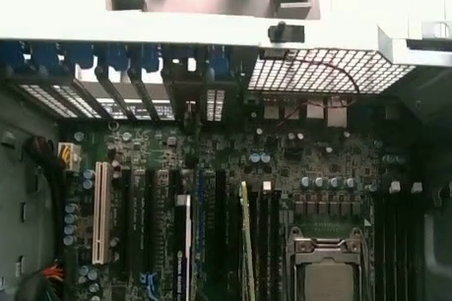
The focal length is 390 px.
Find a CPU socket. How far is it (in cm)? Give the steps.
Position in the image: (328, 281)
Edge pixels: (290, 285), (368, 285)
Apparent span = 368 − 290 = 78 px
Physical span ≈ 7.1 cm
Depth = focal length × physical span / apparent span = 390 × 7.1 / 78 = 35.5 cm
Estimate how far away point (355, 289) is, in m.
0.344
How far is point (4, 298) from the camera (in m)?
0.255
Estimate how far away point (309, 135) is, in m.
0.356
